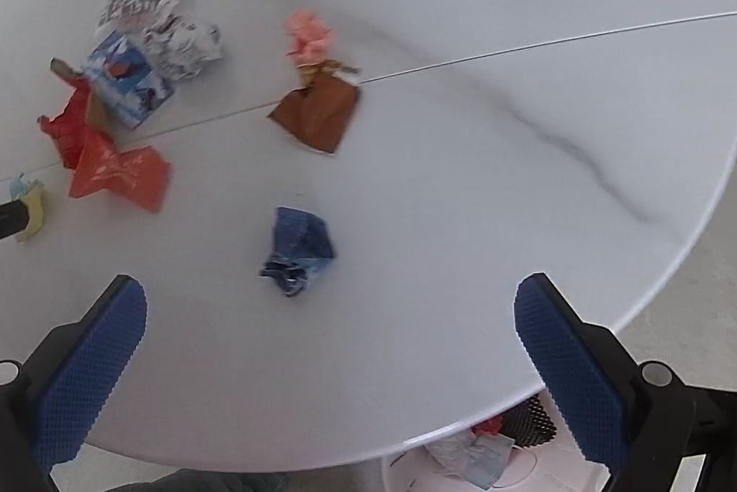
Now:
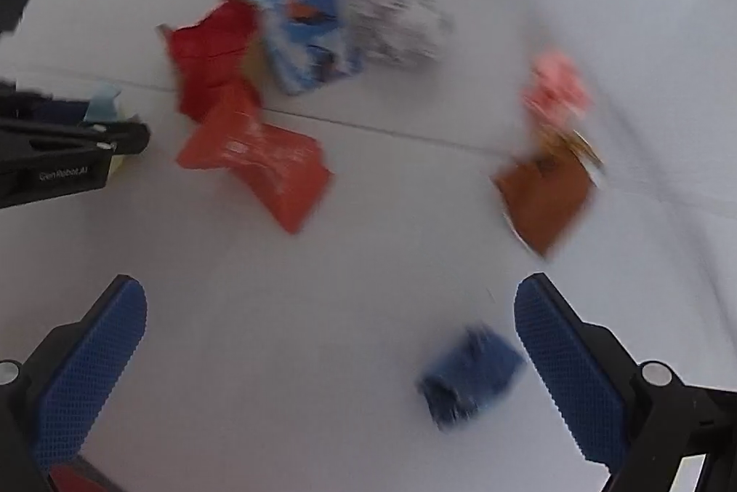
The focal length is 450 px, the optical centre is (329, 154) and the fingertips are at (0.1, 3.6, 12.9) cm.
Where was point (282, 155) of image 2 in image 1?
[130, 162]
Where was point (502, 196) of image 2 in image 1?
[282, 126]
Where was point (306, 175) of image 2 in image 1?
[150, 170]
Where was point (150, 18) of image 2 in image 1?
[36, 120]
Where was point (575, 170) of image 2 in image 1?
[332, 83]
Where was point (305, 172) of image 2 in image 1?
[148, 168]
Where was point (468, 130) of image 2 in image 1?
[254, 95]
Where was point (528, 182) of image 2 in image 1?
[298, 108]
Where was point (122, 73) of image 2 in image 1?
[31, 166]
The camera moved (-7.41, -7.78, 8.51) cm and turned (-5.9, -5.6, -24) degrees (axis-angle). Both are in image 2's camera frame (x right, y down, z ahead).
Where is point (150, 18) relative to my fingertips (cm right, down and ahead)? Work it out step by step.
Match in image 1: (36, 120)
Lens distortion: too large to triangulate
Estimated depth ≈ 31.0 cm
Right of the camera ≈ -13.5 cm
Down from the camera ≈ -10.3 cm
Offset = (right, down, depth) − fingertips = (-13.5, -10.3, 31.0) − (0.1, 3.6, 12.9) = (-13.6, -13.9, 18.1) cm
If I closed now, would that point be between the fingertips? no
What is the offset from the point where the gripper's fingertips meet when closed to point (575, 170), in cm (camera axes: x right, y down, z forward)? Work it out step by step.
Match in image 1: (332, 83)
Lens distortion: too large to triangulate
Estimated depth ≈ 21.3 cm
Right of the camera ≈ 13.1 cm
Down from the camera ≈ 0.8 cm
Offset = (right, down, depth) − fingertips = (13.1, 0.8, 21.3) − (0.1, 3.6, 12.9) = (13.0, -2.8, 8.4) cm
If I closed now, would that point be between the fingertips? no
